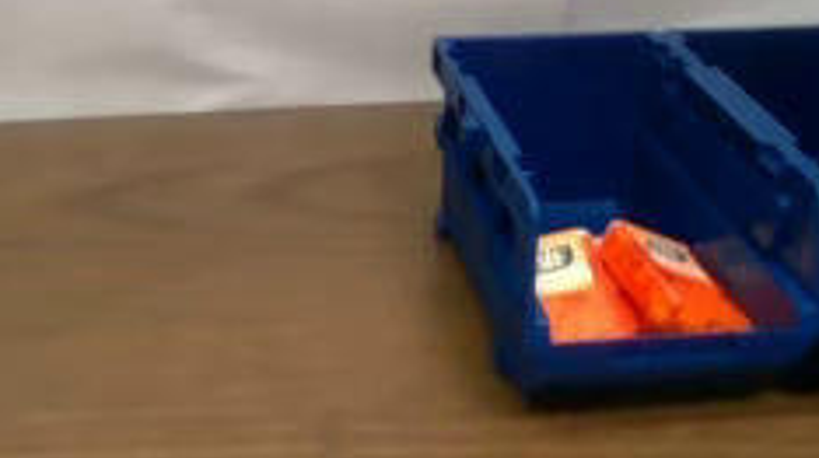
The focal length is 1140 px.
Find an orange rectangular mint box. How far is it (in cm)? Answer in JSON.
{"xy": [684, 305], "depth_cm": 38.5}
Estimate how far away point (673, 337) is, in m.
0.36
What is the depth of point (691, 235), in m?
0.44
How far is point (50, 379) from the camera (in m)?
0.41
